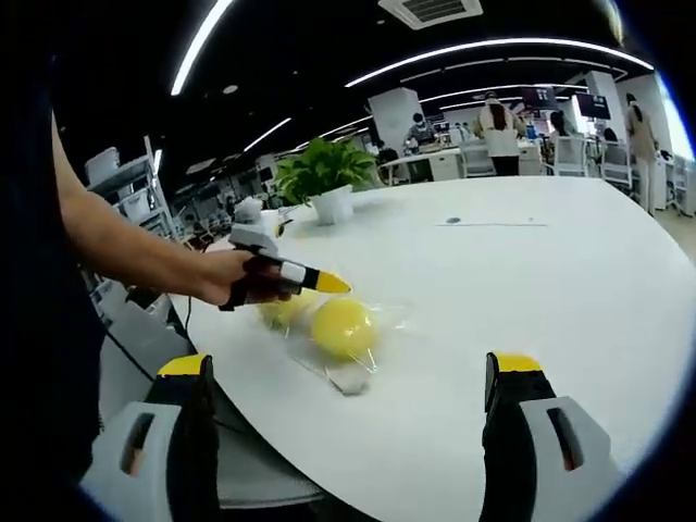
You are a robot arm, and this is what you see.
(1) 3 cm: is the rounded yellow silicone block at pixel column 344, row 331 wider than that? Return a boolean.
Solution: True
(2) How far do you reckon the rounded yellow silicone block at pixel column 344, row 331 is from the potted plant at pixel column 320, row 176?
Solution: It comes to 61.9 cm.
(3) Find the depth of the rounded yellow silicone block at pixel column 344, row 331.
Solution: The depth is 26.5 cm.
